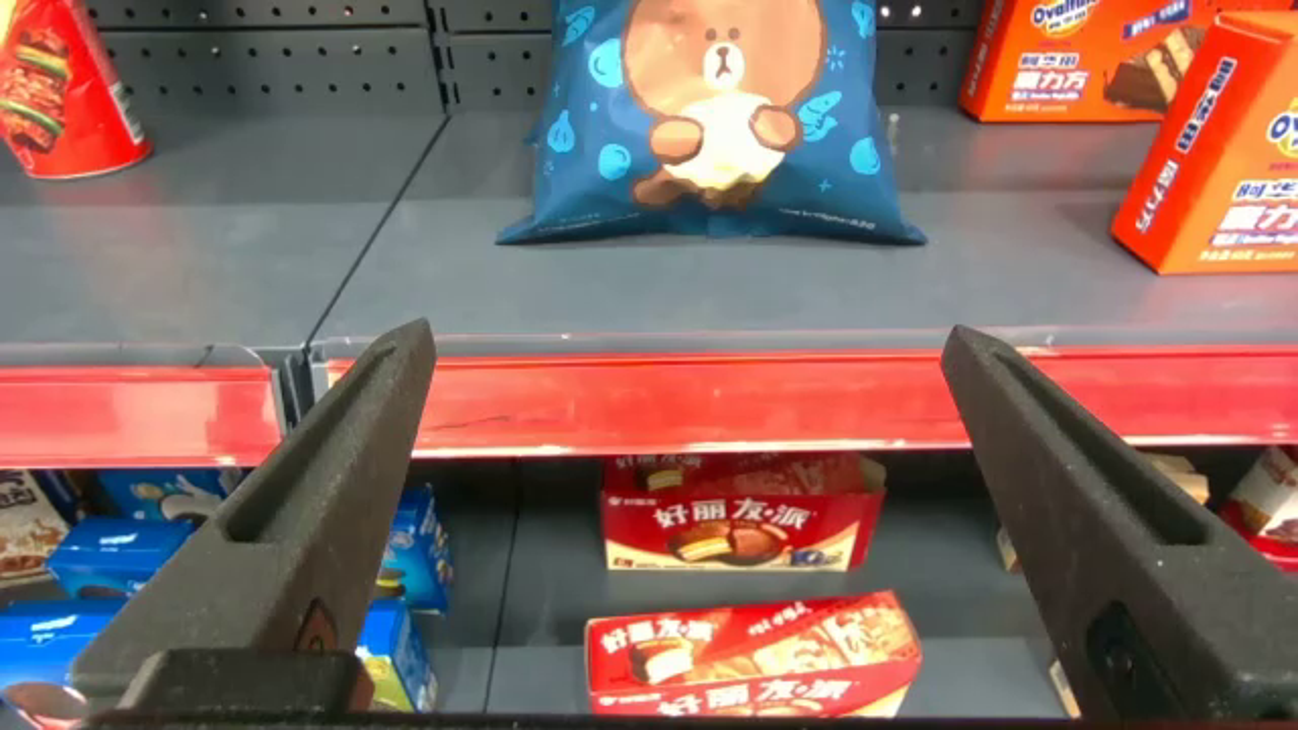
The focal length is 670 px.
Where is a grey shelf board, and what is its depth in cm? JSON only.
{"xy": [1021, 272], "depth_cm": 31.6}
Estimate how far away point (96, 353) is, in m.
0.271
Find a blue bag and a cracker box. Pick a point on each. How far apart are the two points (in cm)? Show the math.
Blue bag: pixel (710, 132), depth: about 31.3 cm
Cracker box: pixel (800, 658), depth: about 49.9 cm
Gap in the image plane: about 34.2 cm
Depth gap = 49.9 - 31.3 = 18.6 cm
Straight-line distance = sqrt(gap in the image plane^2 + depth gap^2) = sqrt(34.2^2 + 18.6^2) = 38.9 cm
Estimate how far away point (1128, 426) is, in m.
0.281
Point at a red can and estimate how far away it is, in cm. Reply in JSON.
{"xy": [69, 128], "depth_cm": 38.8}
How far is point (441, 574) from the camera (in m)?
0.637
